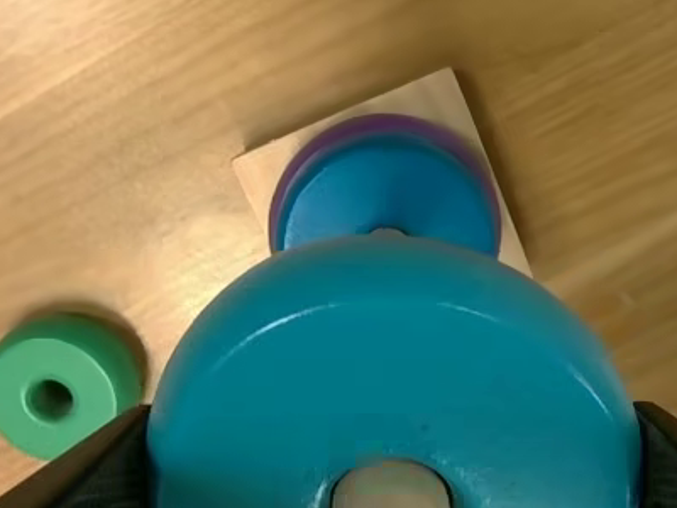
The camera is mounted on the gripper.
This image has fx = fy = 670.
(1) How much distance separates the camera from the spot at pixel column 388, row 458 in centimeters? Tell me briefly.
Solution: 7.5 cm.
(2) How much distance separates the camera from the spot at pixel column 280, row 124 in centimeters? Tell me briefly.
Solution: 24.7 cm.
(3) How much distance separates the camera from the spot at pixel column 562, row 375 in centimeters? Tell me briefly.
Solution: 7.1 cm.
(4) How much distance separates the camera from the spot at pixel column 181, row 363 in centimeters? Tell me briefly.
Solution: 7.9 cm.
